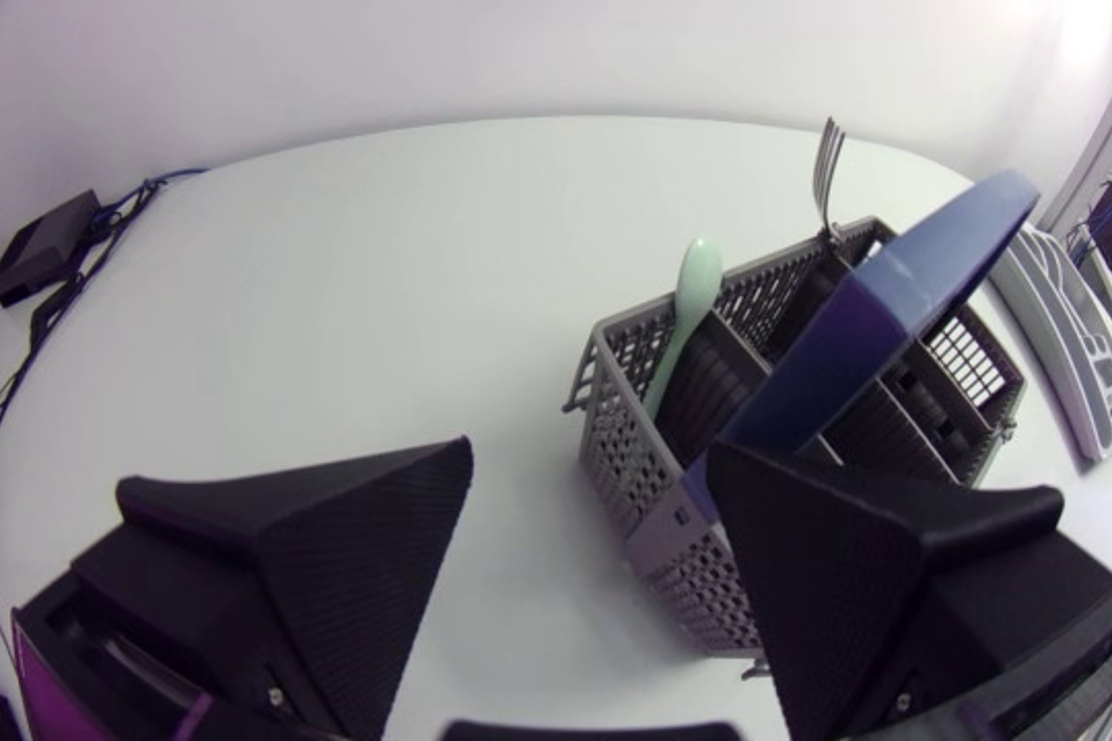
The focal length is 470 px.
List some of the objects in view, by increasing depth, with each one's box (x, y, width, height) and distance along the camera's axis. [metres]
- light green spoon: [642, 239, 81, 181], 0.179 m
- gray plastic cutlery basket: [564, 218, 459, 439], 0.199 m

